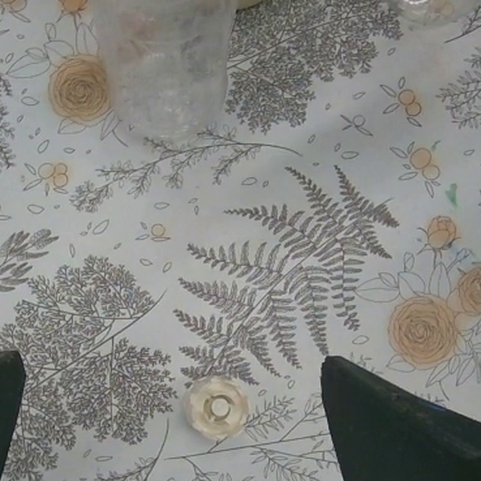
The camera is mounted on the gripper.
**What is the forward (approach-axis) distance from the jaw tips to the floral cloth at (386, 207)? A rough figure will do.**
I'd say 15 cm.

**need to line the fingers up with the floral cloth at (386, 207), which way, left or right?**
Right, judging by the image.

